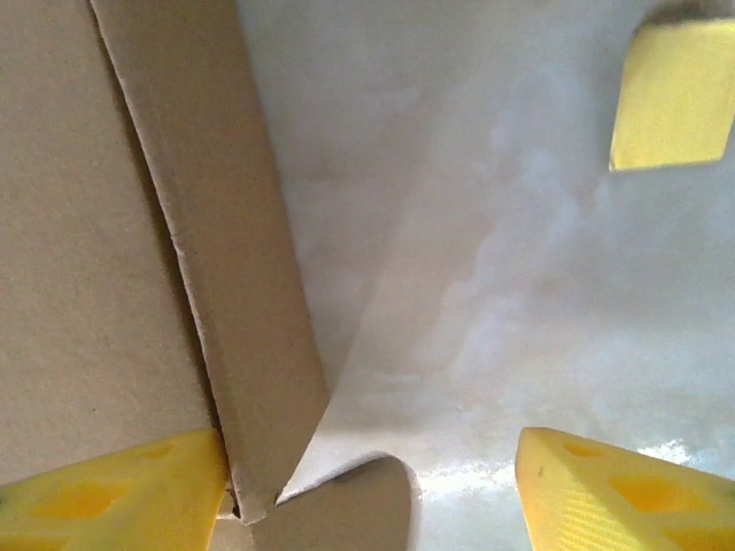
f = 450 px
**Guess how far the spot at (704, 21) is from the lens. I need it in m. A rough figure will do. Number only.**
0.09

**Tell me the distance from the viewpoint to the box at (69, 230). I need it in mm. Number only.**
88

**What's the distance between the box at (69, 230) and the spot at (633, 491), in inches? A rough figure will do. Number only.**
4

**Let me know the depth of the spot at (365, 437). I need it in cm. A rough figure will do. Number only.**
14

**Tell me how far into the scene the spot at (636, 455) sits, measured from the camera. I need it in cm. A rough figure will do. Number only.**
8

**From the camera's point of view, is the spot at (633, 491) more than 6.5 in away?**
No

